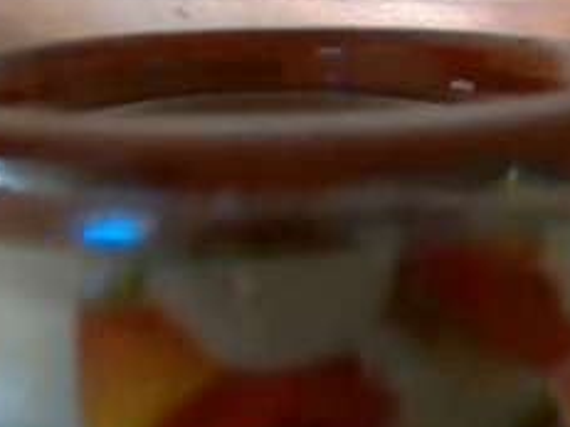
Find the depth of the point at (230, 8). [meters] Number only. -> 0.214
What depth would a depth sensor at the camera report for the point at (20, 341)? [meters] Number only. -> 0.057
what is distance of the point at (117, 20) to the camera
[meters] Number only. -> 0.246
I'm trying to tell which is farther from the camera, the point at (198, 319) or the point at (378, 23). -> point at (378, 23)
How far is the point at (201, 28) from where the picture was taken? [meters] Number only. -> 0.229
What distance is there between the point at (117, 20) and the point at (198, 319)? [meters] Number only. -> 0.207
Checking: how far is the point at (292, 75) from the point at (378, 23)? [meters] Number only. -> 0.075
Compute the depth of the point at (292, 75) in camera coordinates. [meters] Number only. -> 0.127
